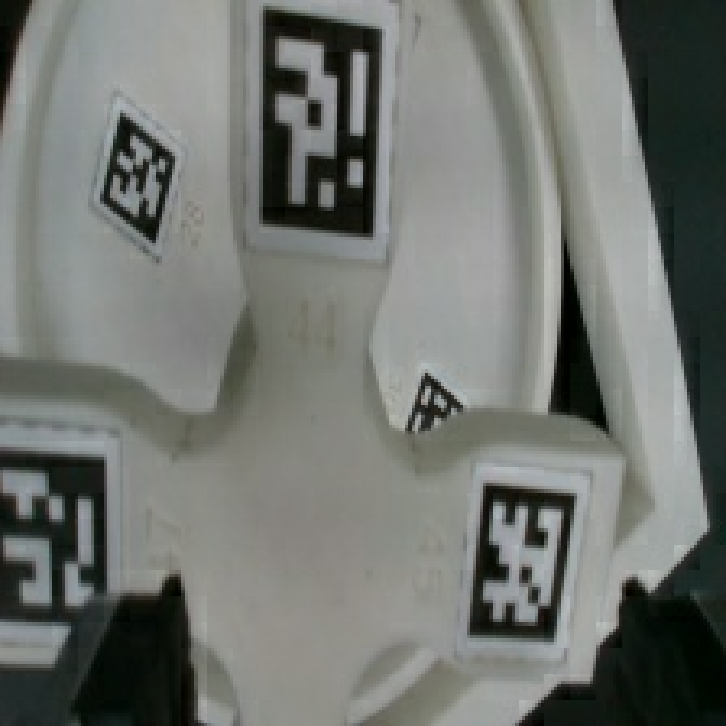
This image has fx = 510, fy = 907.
Quick one: depth of the disc at (98, 131)?
=> 17.9 cm
depth from camera for point (390, 685)
=> 21.9 cm
How far back from the lens is point (341, 419)?
=> 9.7 cm
Estimate the camera's range to point (257, 196).
=> 8.8 cm
Checking: how far is point (413, 222) from my camera right now?
=> 20.0 cm
